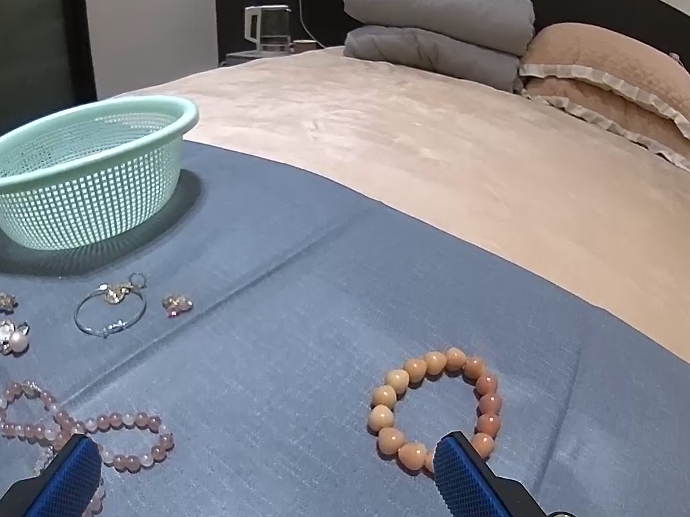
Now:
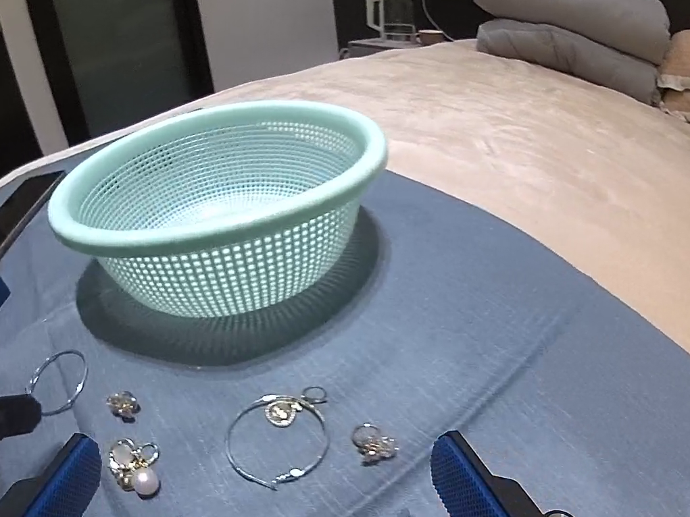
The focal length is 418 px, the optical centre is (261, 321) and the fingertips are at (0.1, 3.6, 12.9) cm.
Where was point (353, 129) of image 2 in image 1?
[176, 109]
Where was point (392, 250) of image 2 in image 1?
[208, 195]
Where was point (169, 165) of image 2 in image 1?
[46, 150]
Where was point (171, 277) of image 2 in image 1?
[40, 208]
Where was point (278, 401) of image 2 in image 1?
[113, 288]
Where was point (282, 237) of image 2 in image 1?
[112, 171]
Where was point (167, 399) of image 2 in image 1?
[37, 296]
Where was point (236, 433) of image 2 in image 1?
[83, 308]
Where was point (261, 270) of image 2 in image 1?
[101, 201]
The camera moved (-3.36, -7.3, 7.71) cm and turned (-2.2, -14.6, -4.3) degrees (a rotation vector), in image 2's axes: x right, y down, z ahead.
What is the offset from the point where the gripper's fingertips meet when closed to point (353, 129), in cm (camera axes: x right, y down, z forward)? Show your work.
In image 1: (176, 109)
Lens distortion: too large to triangulate
Estimated depth ~ 24.4 cm
Right of the camera ~ 5.9 cm
Down from the camera ~ -12.3 cm
From the fingertips = (right, down, depth) - fingertips = (5.9, -12.3, 24.4) - (0.1, 3.6, 12.9) = (5.8, -15.9, 11.5) cm
Between the fingers? no
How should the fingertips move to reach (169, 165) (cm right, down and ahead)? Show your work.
In image 1: (46, 150)
Lens distortion: too large to triangulate
Estimated depth ~ 31.5 cm
Right of the camera ~ -7.4 cm
Down from the camera ~ -12.6 cm
From the fingertips = (right, down, depth) - fingertips = (-7.4, -12.6, 31.5) - (0.1, 3.6, 12.9) = (-7.5, -16.2, 18.6) cm
Between the fingers? no
